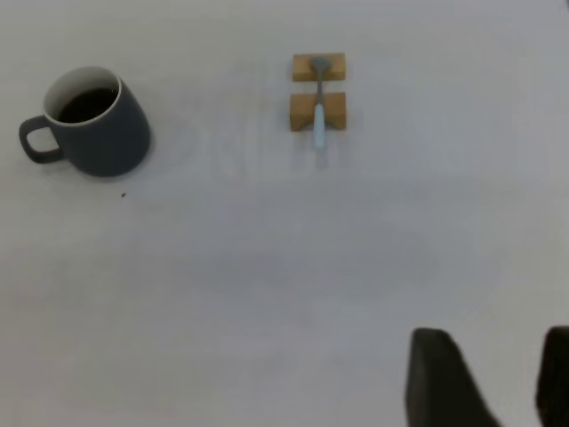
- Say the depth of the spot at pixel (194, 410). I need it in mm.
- 472 mm
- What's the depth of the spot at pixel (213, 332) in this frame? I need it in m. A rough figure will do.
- 0.50 m
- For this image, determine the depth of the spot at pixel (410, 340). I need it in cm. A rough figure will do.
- 49 cm
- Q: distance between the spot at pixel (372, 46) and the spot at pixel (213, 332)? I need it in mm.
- 389 mm
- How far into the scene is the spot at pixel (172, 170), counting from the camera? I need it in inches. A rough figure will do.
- 23 in
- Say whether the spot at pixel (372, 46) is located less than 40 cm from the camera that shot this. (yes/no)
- no
